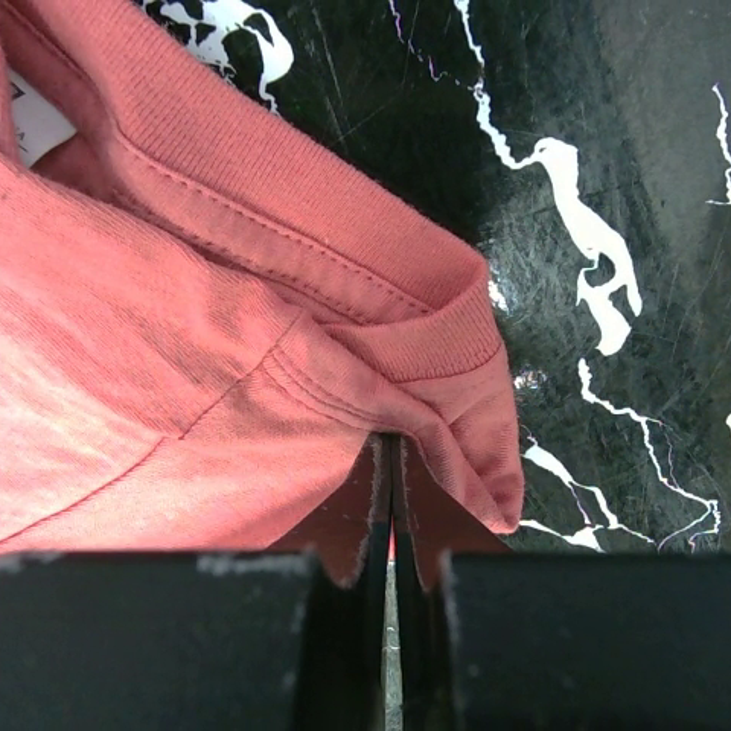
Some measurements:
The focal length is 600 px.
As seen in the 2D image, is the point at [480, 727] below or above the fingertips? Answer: below
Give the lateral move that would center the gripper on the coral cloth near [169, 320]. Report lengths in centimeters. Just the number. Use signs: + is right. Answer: -4.4
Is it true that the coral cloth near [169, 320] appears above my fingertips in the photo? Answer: yes
